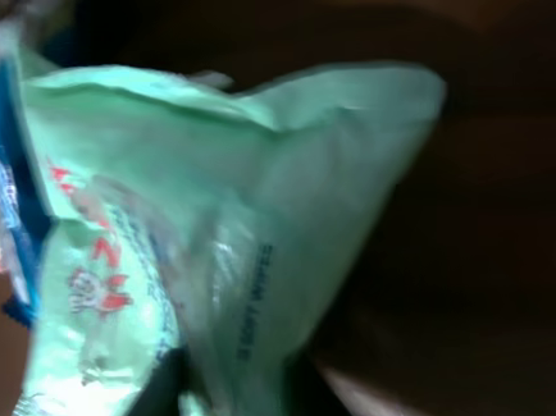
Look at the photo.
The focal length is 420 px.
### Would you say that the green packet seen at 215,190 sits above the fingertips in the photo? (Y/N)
Y

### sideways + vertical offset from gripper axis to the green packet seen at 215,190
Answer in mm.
2 mm to the left / 44 mm up

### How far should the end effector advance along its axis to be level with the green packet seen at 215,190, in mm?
7 mm

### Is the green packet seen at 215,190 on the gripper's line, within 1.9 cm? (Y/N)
N

